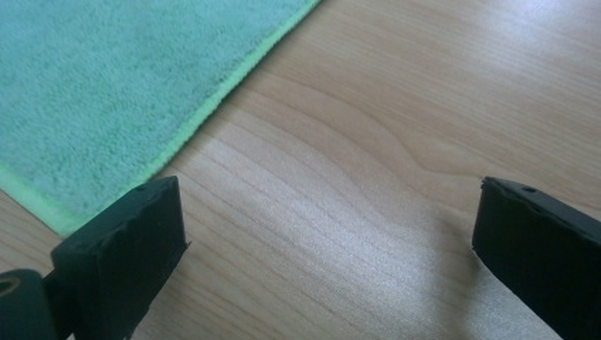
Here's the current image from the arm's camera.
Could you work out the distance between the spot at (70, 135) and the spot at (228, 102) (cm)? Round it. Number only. 6
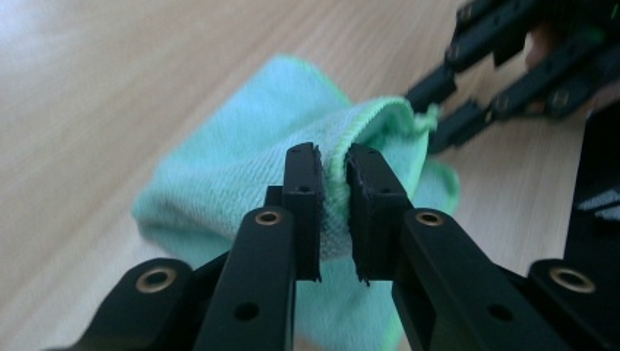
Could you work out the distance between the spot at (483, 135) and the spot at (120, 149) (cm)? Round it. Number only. 22
